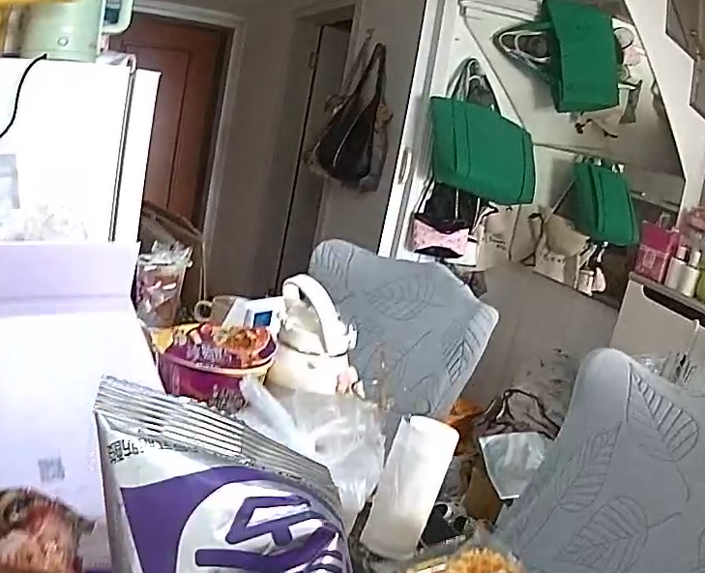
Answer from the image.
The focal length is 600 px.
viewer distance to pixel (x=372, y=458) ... 0.48 metres.
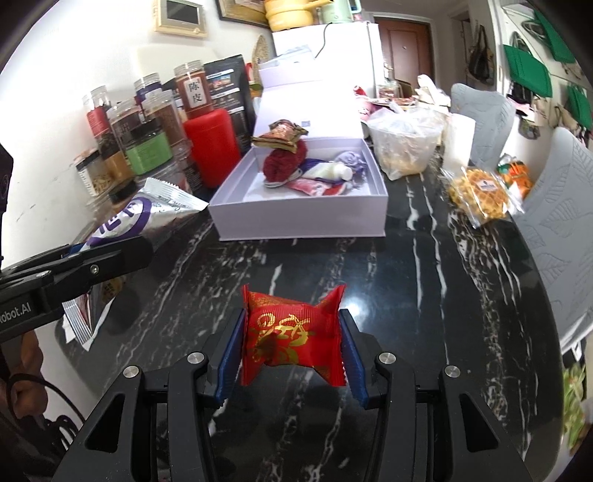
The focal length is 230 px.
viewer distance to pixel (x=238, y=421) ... 0.15 metres.
